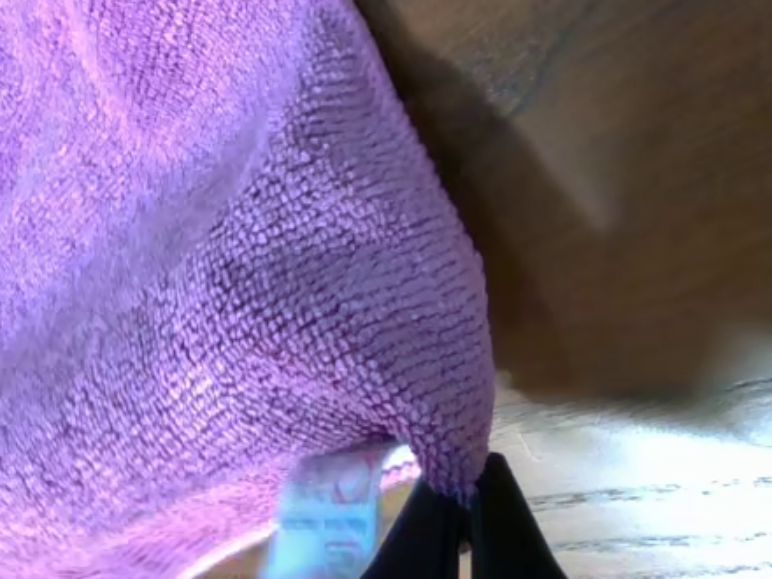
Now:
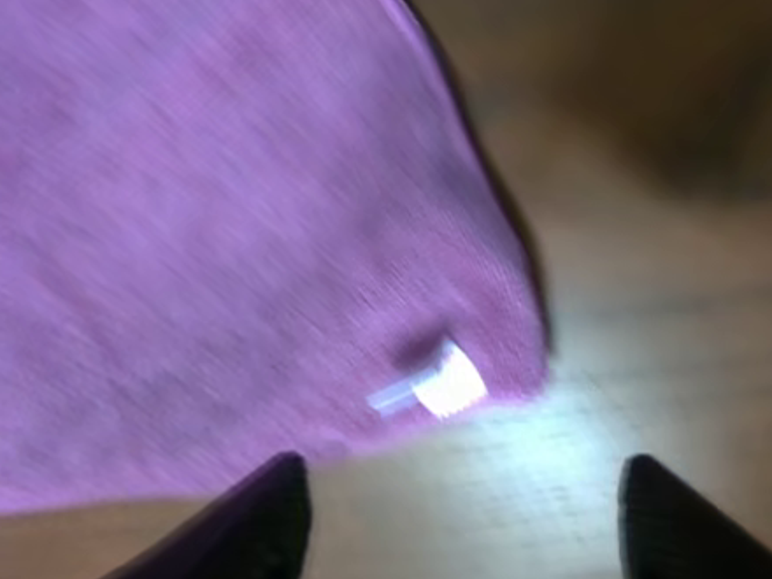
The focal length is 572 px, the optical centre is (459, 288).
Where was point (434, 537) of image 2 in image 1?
out of view
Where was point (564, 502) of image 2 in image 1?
out of view
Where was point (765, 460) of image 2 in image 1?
out of view
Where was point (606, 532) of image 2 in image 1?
out of view
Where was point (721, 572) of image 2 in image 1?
on the gripper
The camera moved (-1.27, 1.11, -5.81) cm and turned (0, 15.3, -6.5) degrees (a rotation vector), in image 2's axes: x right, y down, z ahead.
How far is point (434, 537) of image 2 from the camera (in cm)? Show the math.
Same point in image 1: out of view, so can't triangulate
Estimated depth ≈ 18.7 cm
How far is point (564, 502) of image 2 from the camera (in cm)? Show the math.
Same point in image 1: out of view, so can't triangulate
Estimated depth ≈ 17.2 cm
